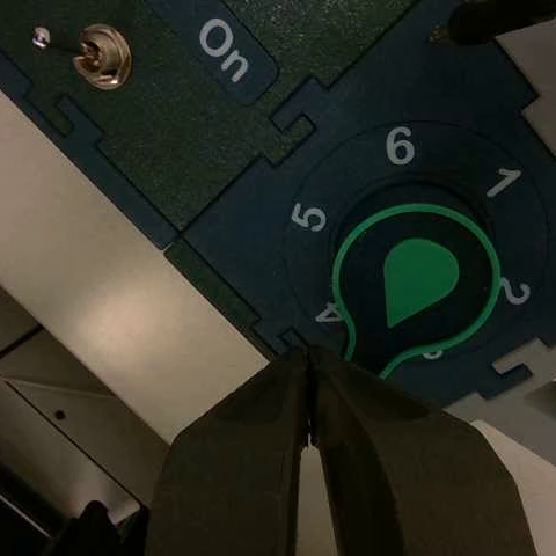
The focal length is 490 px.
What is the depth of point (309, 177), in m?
0.140
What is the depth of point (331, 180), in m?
0.139
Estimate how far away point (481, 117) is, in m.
0.125
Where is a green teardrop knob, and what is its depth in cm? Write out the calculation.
Pixel: (418, 283)
Edge pixels: (339, 313), (491, 245)
Apparent span = √((491 − 339)² + (313 − 245)²) = 167 px
Real span ≈ 4.1 cm
Depth = focal length × real span / apparent span = 490 × 4.1 / 167 = 12.0 cm
